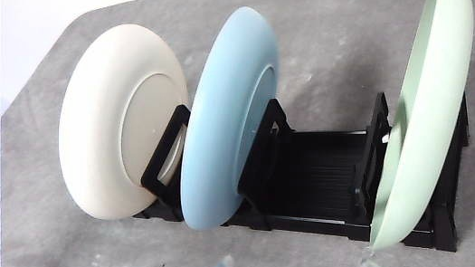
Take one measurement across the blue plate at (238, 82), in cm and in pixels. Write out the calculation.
True span ~ 17.7 cm
Edge pixels: (193, 227), (260, 15)
Span in the image = sqrt((260 - 193)**2 + (227 - 15)**2) = 222 px
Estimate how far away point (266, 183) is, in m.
0.414
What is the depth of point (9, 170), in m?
0.685
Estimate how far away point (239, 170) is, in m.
0.350
